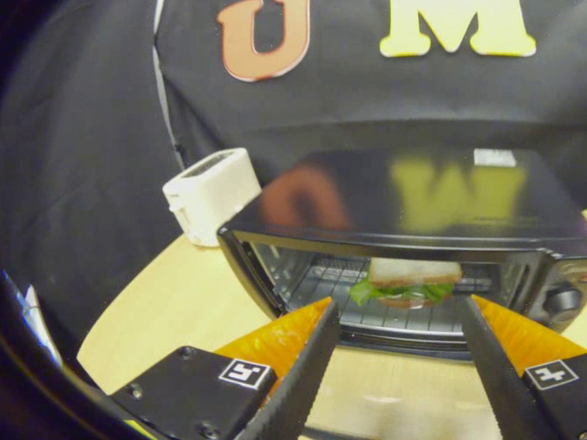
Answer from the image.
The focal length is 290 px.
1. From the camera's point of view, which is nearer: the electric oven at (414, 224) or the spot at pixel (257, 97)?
The electric oven at (414, 224)
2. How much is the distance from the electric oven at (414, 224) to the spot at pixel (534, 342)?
14.3 centimetres
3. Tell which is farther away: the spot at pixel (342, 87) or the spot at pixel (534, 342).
The spot at pixel (342, 87)
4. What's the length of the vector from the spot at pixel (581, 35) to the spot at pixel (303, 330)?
74.0 centimetres
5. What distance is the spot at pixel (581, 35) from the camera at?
20.3 centimetres
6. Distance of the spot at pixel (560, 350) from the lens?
5.8 centimetres
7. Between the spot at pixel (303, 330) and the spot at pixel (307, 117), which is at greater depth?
The spot at pixel (307, 117)
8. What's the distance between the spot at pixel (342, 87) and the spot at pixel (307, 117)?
11.4 centimetres
